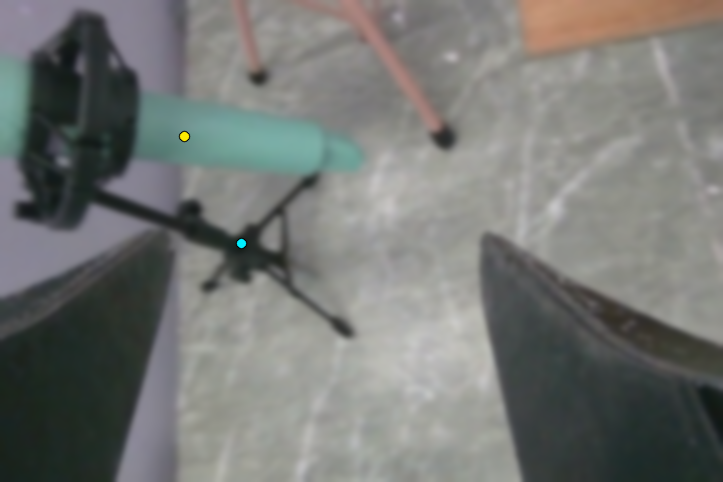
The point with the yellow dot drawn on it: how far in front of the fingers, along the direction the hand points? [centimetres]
~10.5 centimetres
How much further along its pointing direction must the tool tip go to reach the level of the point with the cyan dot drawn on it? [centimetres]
~18.5 centimetres
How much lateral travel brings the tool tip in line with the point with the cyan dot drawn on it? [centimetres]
Left by 8.5 centimetres
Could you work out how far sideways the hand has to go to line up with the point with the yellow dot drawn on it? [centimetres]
Left by 7.1 centimetres
